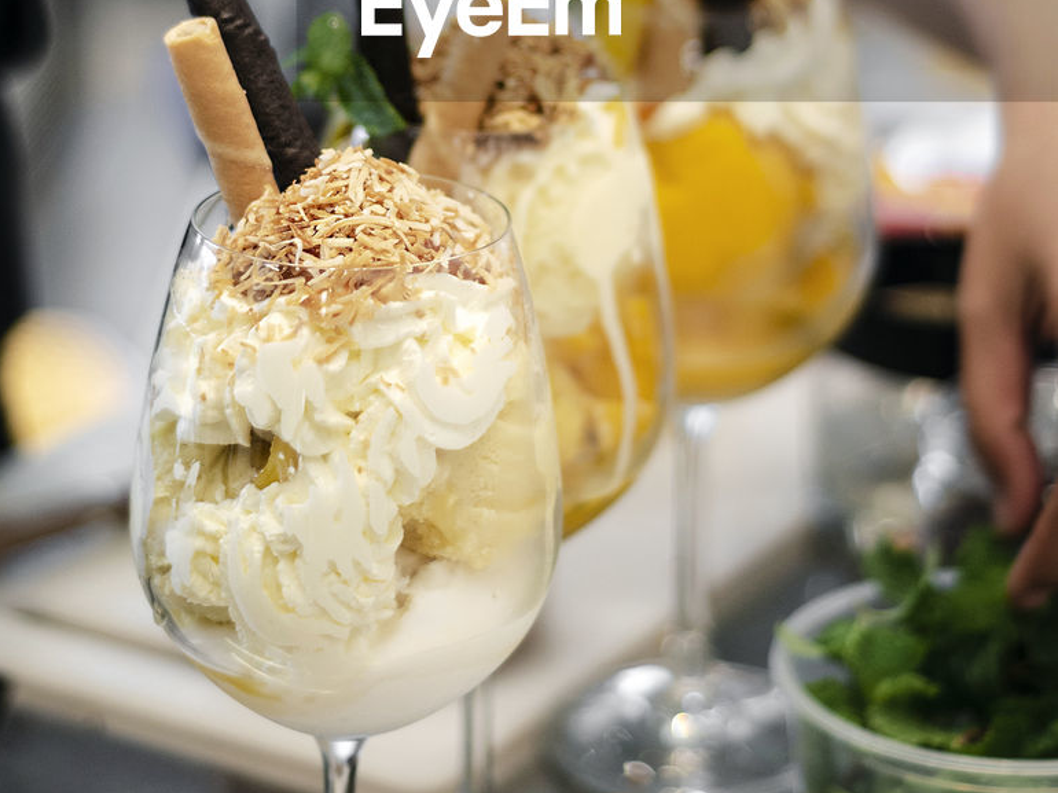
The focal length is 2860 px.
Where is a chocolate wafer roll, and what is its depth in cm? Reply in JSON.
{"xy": [385, 46], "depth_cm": 59.3}
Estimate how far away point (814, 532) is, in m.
0.82
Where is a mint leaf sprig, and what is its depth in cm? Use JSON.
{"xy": [342, 79], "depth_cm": 60.3}
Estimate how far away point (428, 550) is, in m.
0.55
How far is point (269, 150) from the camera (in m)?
0.56
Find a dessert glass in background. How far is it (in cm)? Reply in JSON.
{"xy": [727, 293], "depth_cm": 69.8}
